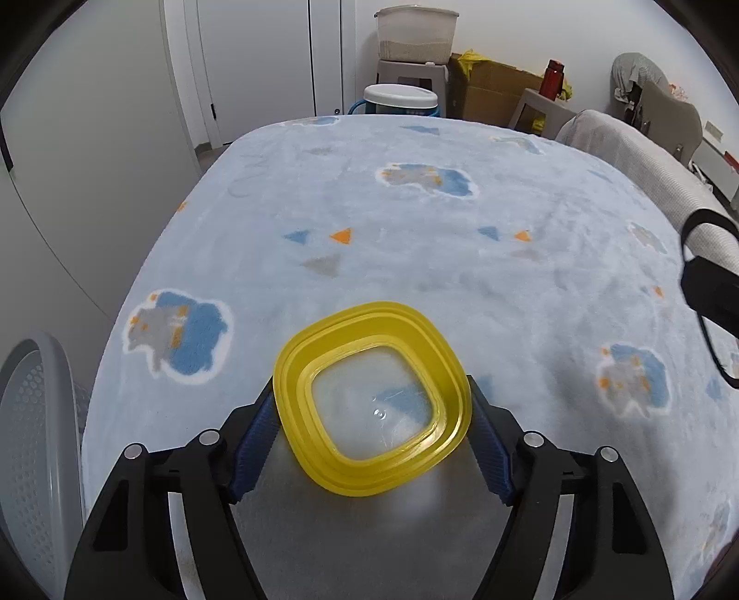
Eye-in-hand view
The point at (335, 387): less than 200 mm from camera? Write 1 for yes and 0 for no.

1

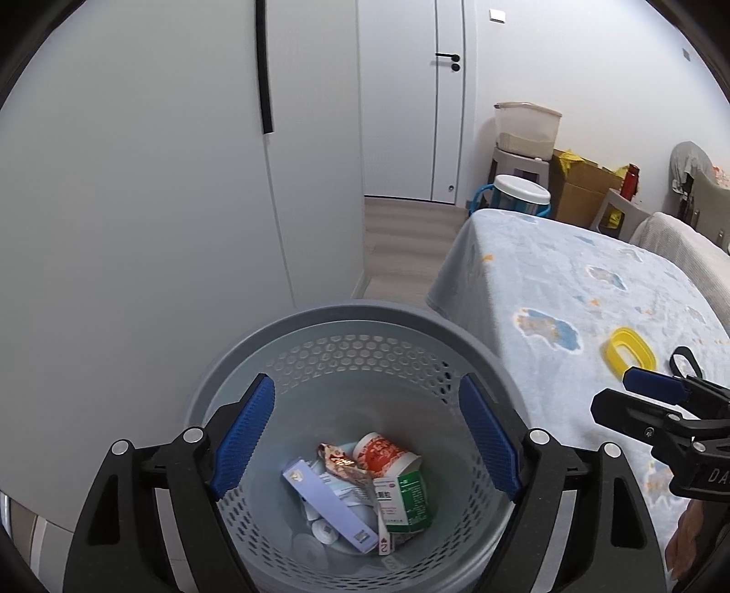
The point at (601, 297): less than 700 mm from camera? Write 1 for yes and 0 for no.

1

